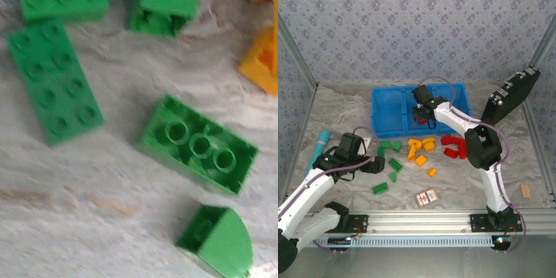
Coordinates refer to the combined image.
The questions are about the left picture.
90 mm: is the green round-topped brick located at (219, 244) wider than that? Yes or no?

no

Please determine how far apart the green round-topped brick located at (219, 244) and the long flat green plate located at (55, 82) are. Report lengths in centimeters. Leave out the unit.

12.2

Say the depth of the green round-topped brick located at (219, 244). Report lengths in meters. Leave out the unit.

0.190

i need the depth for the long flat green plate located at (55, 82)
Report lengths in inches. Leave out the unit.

7.7

